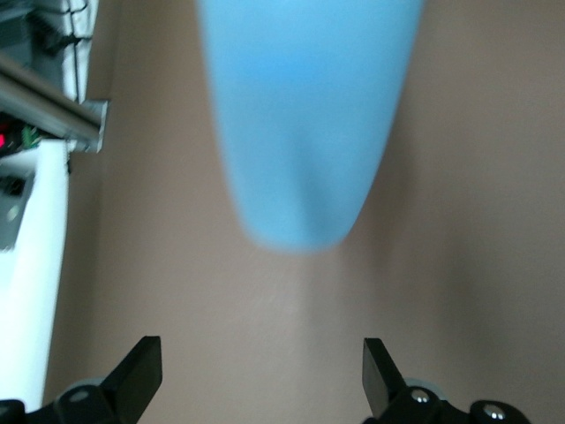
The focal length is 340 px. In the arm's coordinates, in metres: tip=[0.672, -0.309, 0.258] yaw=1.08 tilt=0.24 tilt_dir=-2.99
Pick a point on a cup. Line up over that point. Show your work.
Cup: pixel (305, 124)
Spot straight below the gripper: (309, 287)
Gap right in the picture ≈ 0.019 m
Gap up in the picture ≈ 0.121 m
Picture right, in the arm's axes = (cos(yaw), sin(yaw)) = (cos(1.08), sin(1.08)) = (0.471, 0.882)
Picture up, in the arm's axes = (-sin(yaw), cos(yaw)) = (-0.882, 0.471)
Move = gap right · picture right + gap up · picture up = 0.019 · (0.471, 0.882) + 0.121 · (-0.882, 0.471) = (-0.098, 0.074) m
Target = tip + move = (0.672, -0.309) + (-0.098, 0.074) = (0.574, -0.235) m
Length of the move = √((-0.098)² + 0.074²) = 0.123 m
Lined up already (within 0.02 m)? 0.123 ≥ 0.02, so no
